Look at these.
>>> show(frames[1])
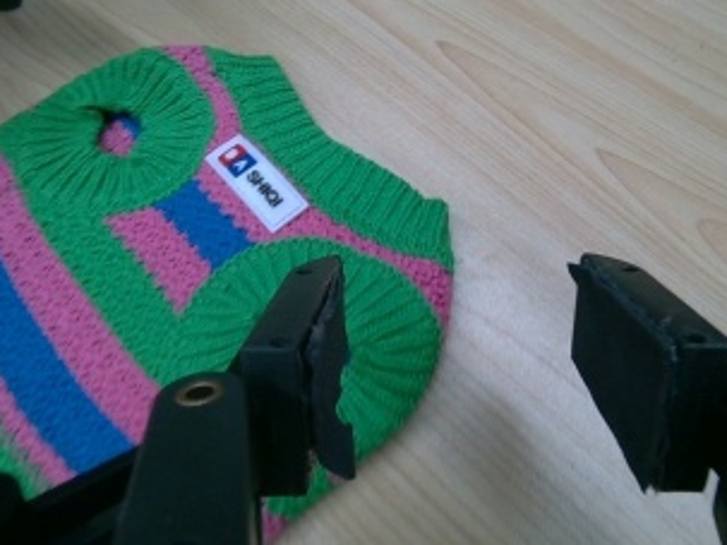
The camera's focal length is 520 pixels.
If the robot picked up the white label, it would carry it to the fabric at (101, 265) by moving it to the left in the frame.
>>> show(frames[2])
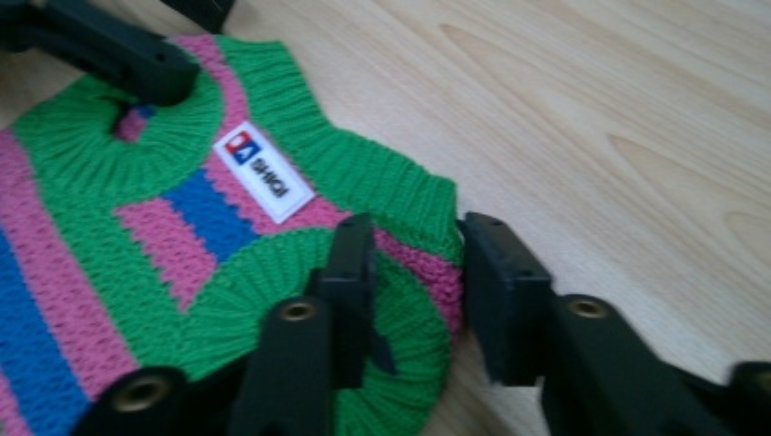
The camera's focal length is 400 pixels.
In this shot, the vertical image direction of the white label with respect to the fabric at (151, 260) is up.
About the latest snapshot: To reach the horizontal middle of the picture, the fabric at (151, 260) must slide right.
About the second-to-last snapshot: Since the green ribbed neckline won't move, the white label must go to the right in the image to meet it.
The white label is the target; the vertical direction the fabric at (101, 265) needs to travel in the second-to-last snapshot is up.
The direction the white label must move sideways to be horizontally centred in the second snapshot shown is right.
